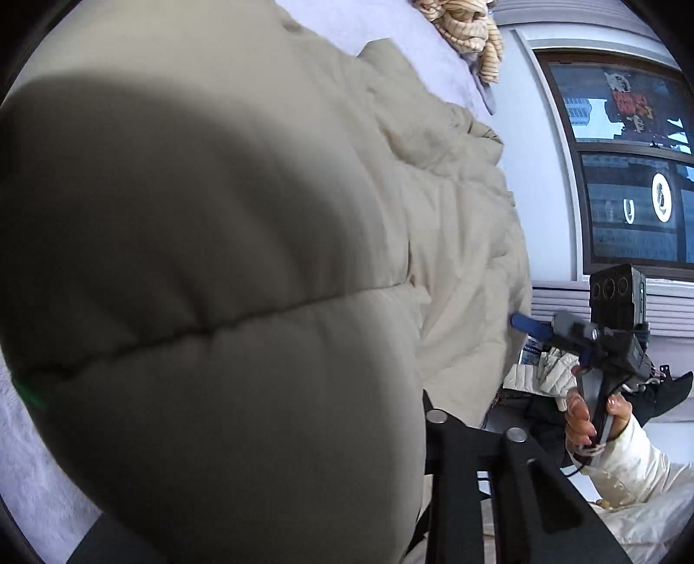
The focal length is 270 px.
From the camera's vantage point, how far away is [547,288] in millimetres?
1152

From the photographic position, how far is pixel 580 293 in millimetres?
1012

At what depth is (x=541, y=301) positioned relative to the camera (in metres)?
1.185

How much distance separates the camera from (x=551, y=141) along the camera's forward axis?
2.949ft

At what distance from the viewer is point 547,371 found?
2.915 feet

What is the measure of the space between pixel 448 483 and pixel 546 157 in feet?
4.989

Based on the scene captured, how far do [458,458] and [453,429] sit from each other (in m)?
0.014

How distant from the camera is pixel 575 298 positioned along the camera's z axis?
103.5cm

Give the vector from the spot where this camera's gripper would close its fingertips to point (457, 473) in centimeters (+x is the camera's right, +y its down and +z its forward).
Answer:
(2.8, 1.0, -7.7)

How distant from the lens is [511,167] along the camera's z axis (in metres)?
1.082

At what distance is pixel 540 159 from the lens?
38.21 inches

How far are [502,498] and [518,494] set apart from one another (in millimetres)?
11

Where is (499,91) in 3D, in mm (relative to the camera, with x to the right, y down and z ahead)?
(805, -1101, 949)

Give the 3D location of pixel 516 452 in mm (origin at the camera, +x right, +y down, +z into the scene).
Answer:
(52, 48, 61)

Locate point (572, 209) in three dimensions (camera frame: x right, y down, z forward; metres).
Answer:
(1.125, -0.442, 0.954)

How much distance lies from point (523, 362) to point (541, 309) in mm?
400

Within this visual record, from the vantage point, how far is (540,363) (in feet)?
3.053

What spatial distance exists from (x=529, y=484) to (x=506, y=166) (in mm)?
1480
